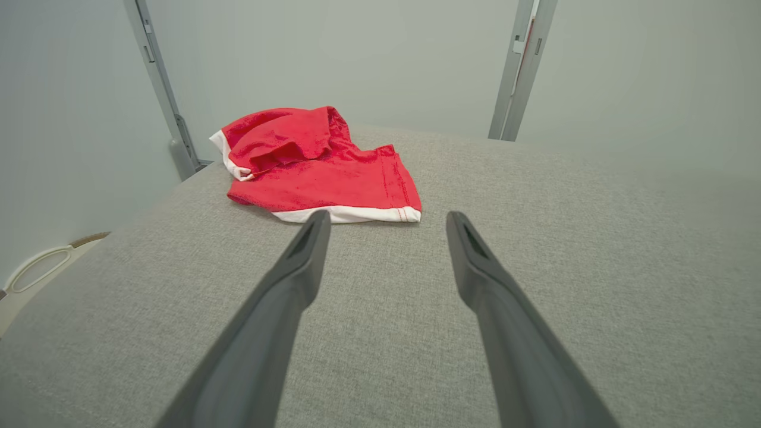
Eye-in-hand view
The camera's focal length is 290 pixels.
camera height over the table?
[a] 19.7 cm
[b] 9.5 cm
a
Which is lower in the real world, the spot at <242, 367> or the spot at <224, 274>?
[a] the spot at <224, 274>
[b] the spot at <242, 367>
a
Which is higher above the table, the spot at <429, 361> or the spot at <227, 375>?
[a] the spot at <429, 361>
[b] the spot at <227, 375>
b
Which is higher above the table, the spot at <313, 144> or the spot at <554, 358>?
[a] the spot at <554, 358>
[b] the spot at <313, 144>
a
